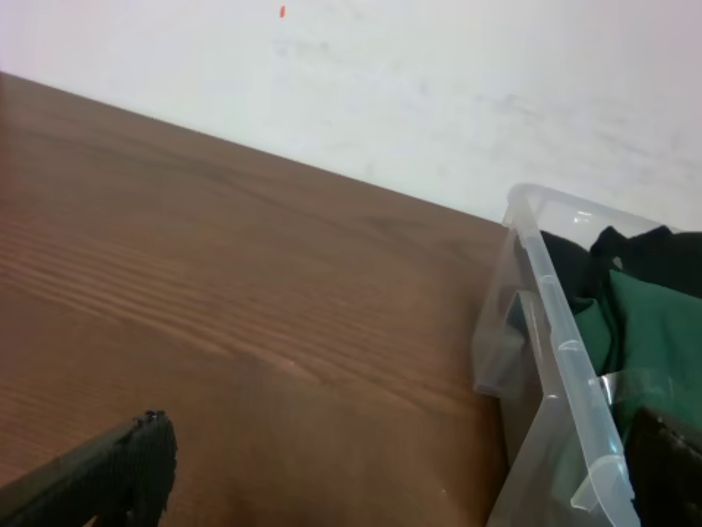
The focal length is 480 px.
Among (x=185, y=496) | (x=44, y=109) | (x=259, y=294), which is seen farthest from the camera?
(x=44, y=109)

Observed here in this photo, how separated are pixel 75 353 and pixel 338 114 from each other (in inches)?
15.49

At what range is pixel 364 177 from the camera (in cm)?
61.3

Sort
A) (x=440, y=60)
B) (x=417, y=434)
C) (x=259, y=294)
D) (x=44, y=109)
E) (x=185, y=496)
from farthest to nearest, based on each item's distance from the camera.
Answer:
(x=44, y=109)
(x=440, y=60)
(x=259, y=294)
(x=417, y=434)
(x=185, y=496)

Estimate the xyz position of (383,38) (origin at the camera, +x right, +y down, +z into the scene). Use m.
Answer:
(0.037, -0.249, 0.525)

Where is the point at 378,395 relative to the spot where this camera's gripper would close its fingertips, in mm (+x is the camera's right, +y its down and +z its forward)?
(12, 57, 229)

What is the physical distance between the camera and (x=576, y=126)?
52.6 centimetres

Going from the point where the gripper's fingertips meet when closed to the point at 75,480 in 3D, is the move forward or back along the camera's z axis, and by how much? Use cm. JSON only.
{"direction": "back", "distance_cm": 2.1}

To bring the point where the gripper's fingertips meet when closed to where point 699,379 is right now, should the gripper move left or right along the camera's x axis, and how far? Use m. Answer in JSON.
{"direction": "right", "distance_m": 0.147}

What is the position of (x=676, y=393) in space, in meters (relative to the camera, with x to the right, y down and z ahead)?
(0.137, 0.054, 0.187)

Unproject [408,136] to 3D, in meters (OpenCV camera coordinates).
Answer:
(0.071, -0.154, 0.573)

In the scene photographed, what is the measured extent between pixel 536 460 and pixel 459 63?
1.449 ft

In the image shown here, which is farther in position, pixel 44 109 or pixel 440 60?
pixel 44 109

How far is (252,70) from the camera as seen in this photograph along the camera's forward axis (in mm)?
574

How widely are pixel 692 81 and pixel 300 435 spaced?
0.532m

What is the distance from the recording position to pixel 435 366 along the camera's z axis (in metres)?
0.359

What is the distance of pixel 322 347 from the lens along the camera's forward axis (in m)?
0.352

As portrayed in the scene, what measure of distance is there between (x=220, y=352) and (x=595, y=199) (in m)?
0.475

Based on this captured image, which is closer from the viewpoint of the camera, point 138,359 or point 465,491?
point 465,491

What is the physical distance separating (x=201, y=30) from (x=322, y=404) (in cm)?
46.8

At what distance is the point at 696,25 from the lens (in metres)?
0.451

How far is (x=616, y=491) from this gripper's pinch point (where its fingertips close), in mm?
90

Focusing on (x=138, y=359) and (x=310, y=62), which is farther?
(x=310, y=62)

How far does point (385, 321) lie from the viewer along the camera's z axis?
392 mm

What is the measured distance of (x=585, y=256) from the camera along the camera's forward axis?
11.40 inches

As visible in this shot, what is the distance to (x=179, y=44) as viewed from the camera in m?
0.577

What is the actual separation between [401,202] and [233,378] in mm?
346
